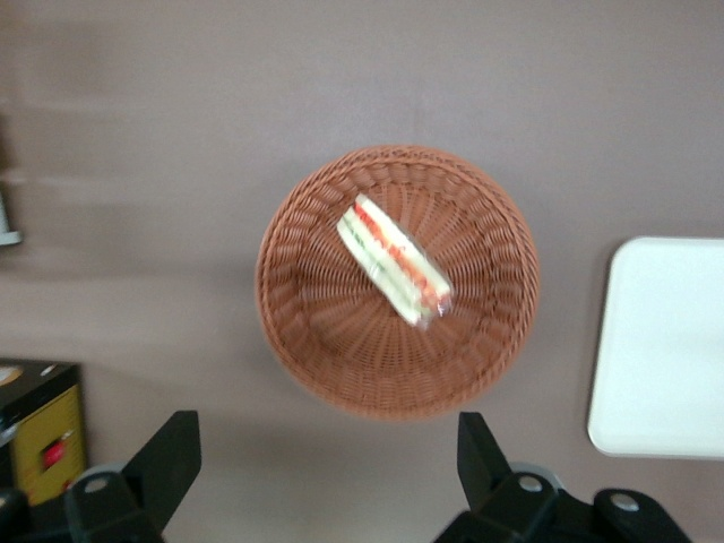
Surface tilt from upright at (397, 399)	37 degrees
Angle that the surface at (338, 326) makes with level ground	2 degrees
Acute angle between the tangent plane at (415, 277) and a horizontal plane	41 degrees
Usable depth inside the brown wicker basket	0.044 metres
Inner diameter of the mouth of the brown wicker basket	0.275 metres
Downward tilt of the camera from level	79 degrees
